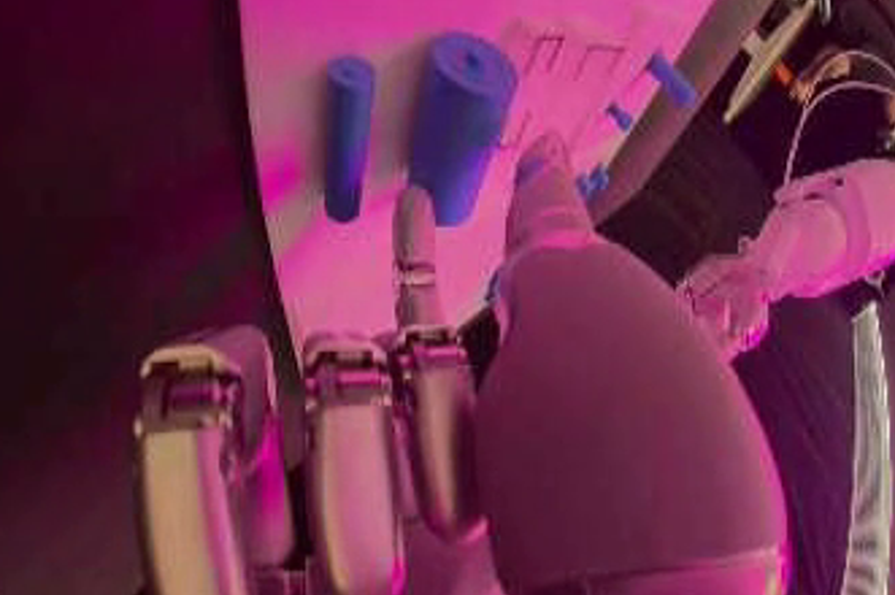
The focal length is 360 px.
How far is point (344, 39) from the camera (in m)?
0.09
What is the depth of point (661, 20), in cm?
22.9
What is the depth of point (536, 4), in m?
0.14
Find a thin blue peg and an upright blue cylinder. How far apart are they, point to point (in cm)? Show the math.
Thin blue peg: at (350, 136), depth ≈ 10.3 cm
Upright blue cylinder: at (458, 123), depth ≈ 12.0 cm
Offset in the image plane ≈ 3.3 cm
Depth offset = 12.0 - 10.3 = 1.7 cm
Distance = √(offset in the image plane² + depth offset²) = √(3.3² + 1.7²) = 3.7 cm
